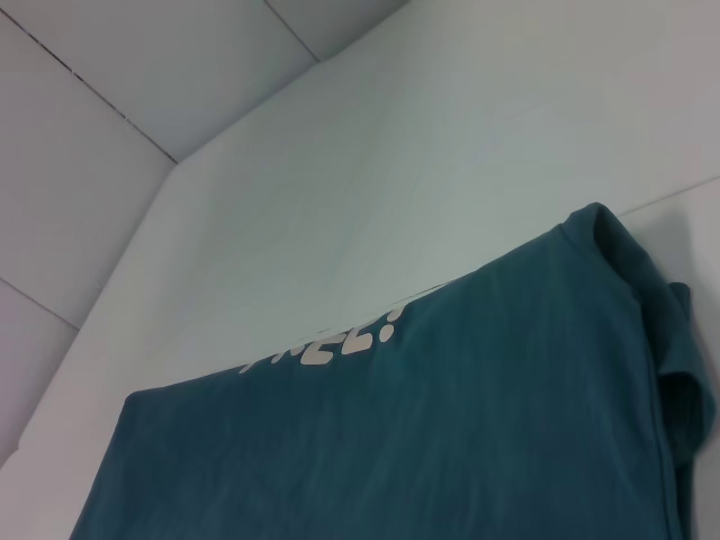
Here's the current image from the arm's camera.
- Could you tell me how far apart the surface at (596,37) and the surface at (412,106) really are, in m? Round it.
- roughly 0.22 m
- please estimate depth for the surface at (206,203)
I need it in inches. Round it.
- 40 in from the camera.
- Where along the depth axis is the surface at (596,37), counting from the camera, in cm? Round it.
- Close to 55 cm.
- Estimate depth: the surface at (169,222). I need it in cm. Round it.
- I'd say 109 cm.
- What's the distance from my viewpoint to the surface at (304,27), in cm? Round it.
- Close to 101 cm.
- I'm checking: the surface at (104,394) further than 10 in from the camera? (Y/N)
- Y
